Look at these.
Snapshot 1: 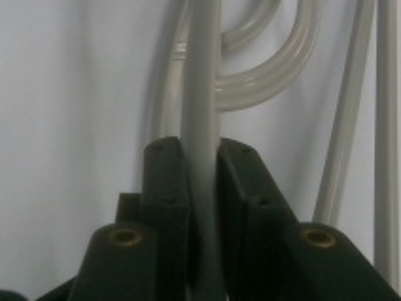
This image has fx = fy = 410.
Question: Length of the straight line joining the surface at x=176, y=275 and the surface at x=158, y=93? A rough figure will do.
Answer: about 115 millimetres

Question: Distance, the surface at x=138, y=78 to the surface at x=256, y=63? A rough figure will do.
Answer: about 64 millimetres

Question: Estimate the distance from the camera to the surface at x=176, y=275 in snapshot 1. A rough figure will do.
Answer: about 75 millimetres

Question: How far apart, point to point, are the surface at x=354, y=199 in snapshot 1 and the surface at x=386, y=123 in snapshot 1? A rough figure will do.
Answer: about 53 millimetres

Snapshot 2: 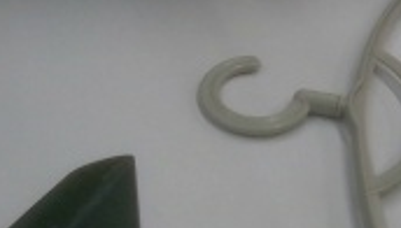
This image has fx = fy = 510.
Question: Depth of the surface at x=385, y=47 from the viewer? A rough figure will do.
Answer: about 337 millimetres

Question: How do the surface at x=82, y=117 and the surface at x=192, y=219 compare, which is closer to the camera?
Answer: the surface at x=192, y=219

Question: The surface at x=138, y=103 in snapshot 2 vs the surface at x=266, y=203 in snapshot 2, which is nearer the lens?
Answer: the surface at x=266, y=203 in snapshot 2

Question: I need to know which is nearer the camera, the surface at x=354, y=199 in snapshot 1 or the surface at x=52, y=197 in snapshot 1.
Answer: the surface at x=52, y=197 in snapshot 1

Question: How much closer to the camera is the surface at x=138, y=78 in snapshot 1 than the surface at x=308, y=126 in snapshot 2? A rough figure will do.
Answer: 102 millimetres

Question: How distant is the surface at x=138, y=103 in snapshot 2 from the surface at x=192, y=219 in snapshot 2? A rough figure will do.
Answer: about 82 millimetres

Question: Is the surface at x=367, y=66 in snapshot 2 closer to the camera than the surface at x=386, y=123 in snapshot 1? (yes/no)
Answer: no

